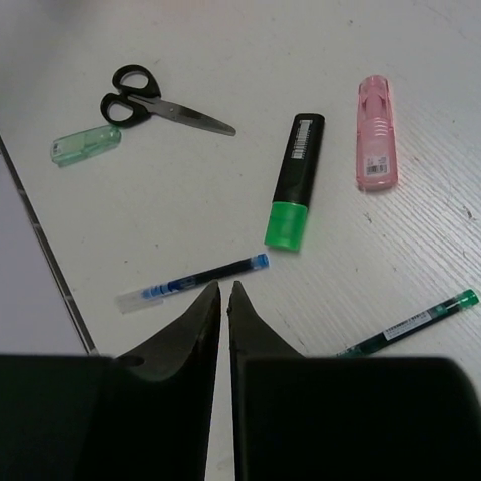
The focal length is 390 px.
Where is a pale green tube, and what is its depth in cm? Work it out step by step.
Pixel: (86, 147)
Edge pixels: (81, 131), (90, 158)
Size in pixels = √((90 - 81)² + (158 - 131)²) = 28 px
Physical size ≈ 2.8 cm
Distance from the camera = focal length × physical size / size in pixels = 390 × 2.8 / 28 = 39.0 cm
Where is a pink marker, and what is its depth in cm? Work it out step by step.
Pixel: (376, 133)
Edge pixels: (356, 133), (394, 133)
Size in pixels = 394 - 356 = 38 px
Physical size ≈ 2.6 cm
Distance from the camera = focal length × physical size / size in pixels = 390 × 2.6 / 38 = 26.7 cm
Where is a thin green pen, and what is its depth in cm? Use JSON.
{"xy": [412, 323], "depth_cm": 24.3}
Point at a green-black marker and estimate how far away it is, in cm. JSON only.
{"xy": [294, 180], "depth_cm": 28.7}
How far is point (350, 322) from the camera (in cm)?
26.5
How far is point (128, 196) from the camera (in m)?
0.368
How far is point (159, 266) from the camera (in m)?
0.338
